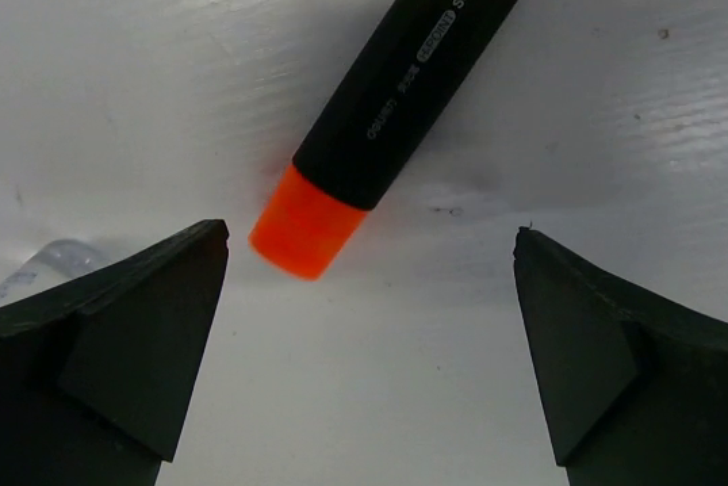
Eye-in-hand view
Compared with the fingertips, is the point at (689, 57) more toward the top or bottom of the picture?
The point at (689, 57) is closer to the top edge than the fingertips.

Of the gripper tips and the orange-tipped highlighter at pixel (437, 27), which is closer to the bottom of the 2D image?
The gripper tips are closer to the bottom edge than the orange-tipped highlighter at pixel (437, 27).

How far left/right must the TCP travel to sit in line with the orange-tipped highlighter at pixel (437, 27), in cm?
Roughly 1.8 cm to the right.

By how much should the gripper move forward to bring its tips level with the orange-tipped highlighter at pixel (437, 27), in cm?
It's 2.6 cm.

